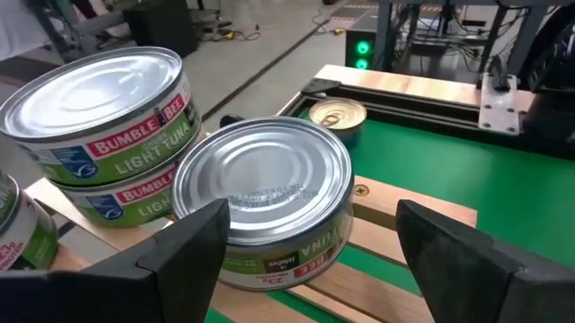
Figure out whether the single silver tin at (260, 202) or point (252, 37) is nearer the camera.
single silver tin at (260, 202)
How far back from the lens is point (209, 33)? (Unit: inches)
143.4
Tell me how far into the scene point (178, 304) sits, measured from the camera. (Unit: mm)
68
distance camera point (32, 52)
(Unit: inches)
137.5
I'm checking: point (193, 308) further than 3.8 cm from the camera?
Yes.
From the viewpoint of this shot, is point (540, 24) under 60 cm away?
No.
